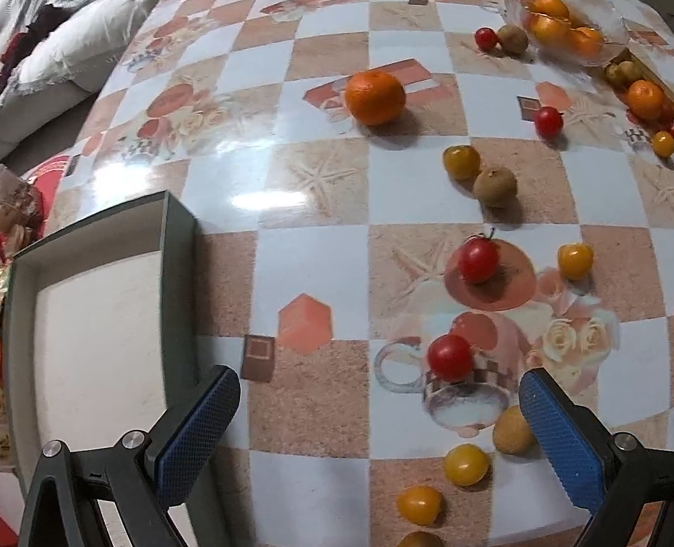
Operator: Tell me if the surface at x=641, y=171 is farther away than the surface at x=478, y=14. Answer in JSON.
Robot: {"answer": false}
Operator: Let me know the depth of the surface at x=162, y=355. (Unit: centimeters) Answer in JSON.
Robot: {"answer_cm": 14.4}
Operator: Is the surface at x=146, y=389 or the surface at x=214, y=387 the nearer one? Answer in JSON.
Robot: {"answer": "surface at x=214, y=387"}
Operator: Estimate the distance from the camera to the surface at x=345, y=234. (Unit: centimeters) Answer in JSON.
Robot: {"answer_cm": 18.7}
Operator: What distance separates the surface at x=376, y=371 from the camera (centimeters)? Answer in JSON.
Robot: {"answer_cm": 16.4}
